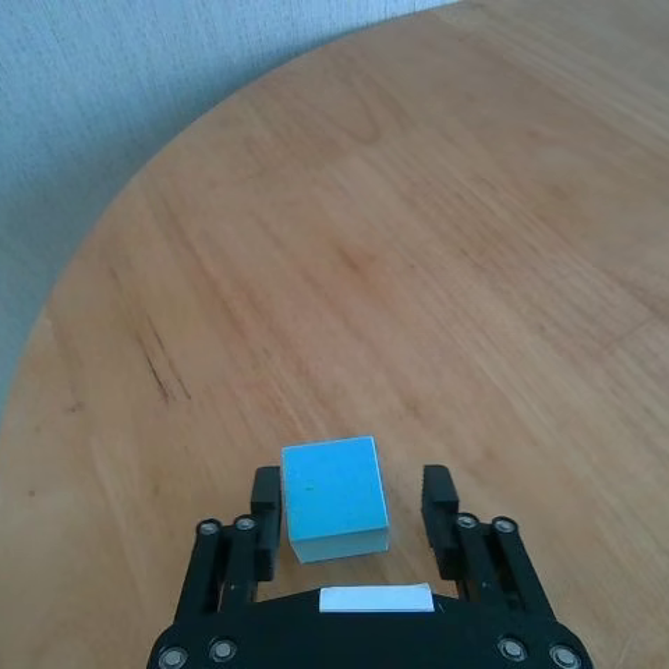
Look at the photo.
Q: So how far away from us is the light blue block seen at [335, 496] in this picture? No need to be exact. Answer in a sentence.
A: The camera sees the light blue block seen at [335, 496] at a depth of 7 in.
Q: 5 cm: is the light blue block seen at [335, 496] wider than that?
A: no
